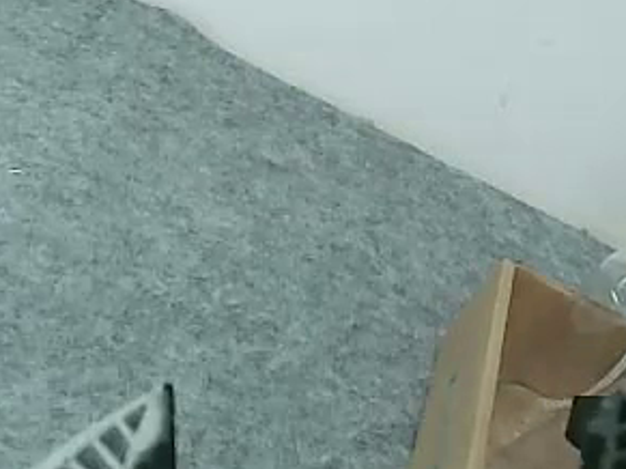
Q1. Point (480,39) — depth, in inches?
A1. 21.4 in

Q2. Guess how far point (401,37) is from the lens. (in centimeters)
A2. 55.3 cm

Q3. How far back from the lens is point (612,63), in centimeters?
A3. 53.5 cm

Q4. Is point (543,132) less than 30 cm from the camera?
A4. no

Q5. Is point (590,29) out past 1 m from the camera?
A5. no

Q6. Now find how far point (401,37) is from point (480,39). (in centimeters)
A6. 4.3 cm

